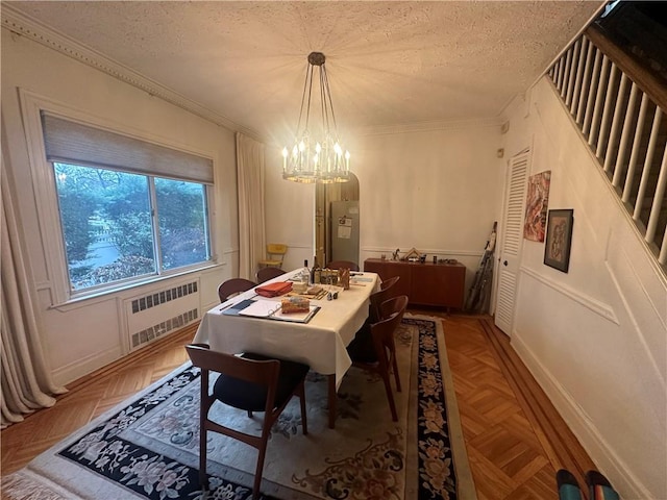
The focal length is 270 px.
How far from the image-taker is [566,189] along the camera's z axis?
2182 millimetres

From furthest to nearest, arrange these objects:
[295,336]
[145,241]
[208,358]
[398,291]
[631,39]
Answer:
1. [398,291]
2. [145,241]
3. [631,39]
4. [295,336]
5. [208,358]

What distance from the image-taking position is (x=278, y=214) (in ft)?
16.5

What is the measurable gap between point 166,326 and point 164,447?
1.81m

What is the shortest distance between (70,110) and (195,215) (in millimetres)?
1666

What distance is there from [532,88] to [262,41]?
9.05ft

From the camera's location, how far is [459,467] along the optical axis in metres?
1.56

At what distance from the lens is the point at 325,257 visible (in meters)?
5.26

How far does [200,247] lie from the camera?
385cm

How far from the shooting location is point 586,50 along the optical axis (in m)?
2.06

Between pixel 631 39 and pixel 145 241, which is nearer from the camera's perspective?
pixel 631 39

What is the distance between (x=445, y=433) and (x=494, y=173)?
356cm

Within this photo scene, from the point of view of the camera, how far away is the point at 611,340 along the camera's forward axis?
1.62 metres

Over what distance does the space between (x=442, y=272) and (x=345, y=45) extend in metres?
3.03

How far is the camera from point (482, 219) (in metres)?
4.04

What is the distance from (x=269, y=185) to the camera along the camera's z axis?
196 inches

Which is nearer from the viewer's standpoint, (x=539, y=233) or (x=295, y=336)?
(x=295, y=336)

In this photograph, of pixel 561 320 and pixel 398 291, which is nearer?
pixel 561 320

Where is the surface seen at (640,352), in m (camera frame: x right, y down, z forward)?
(1.61, 0.54, 1.40)

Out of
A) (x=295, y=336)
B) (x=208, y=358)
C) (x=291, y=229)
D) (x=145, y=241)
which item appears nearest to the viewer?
(x=208, y=358)

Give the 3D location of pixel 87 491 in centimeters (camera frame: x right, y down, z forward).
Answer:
(-131, 128, 142)

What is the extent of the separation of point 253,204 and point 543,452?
14.6ft

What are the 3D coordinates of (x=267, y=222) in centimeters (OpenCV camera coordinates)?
(-126, -53, 510)
